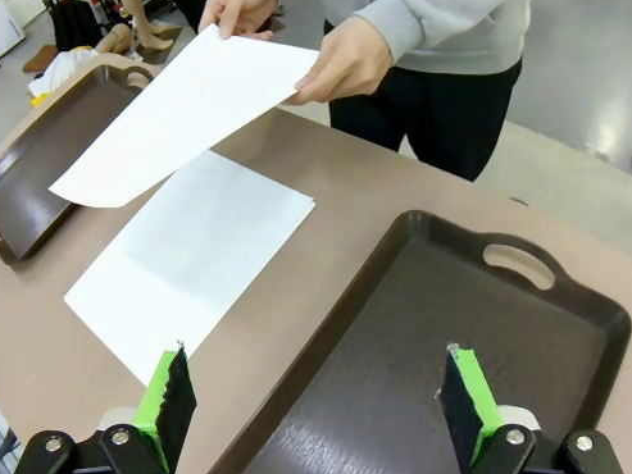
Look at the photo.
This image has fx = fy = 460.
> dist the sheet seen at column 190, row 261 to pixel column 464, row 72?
483 millimeters
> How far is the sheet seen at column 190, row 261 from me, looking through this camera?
557 millimeters
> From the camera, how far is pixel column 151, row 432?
99 millimeters
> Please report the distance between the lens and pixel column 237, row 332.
496 millimeters
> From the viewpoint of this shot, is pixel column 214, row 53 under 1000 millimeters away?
yes
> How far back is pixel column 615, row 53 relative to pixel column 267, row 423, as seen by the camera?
1462 millimeters
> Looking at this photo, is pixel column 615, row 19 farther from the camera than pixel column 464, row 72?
yes
